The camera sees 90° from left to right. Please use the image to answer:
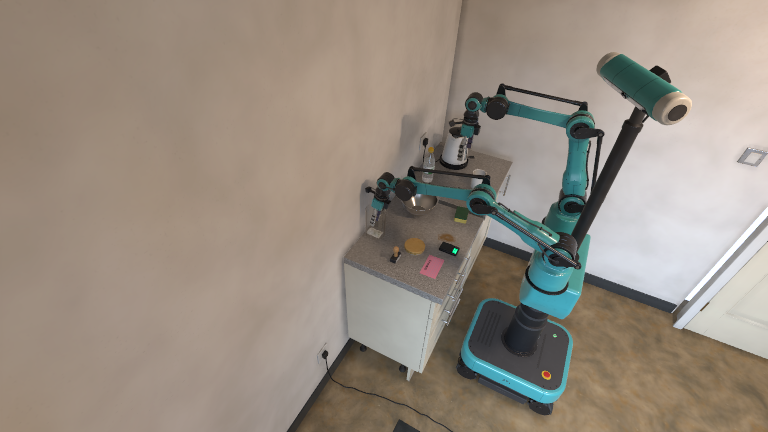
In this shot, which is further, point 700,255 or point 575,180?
point 700,255

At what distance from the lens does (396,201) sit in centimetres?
212.0

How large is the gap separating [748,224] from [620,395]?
1172 mm

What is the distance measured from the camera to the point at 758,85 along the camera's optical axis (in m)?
1.739

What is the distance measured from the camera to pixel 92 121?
0.662 metres

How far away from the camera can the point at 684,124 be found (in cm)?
195.9

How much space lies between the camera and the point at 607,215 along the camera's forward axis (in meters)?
2.437

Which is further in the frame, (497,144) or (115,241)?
(497,144)

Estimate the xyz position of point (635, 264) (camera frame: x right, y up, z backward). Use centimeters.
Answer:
(167.1, -32.2, -254.1)

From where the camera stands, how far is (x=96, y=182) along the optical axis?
702mm

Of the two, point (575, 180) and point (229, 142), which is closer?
point (229, 142)

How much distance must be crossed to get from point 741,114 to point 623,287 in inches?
51.18

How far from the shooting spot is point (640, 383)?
224.3cm

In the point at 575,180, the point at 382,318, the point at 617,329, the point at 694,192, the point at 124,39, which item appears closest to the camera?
the point at 124,39

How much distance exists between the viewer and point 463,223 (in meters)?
1.998

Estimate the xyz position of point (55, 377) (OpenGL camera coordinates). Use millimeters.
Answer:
(-648, -319, -755)

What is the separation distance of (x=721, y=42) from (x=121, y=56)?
228.6cm

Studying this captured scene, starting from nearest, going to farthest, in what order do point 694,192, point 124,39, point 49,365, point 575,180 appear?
point 124,39 → point 49,365 → point 575,180 → point 694,192

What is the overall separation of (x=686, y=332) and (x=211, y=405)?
2847mm

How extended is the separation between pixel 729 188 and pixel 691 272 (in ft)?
2.046

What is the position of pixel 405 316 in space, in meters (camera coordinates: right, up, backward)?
(0.103, -0.483, -1.839)

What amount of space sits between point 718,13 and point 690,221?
3.660 feet

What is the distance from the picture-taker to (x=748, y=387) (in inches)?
88.31
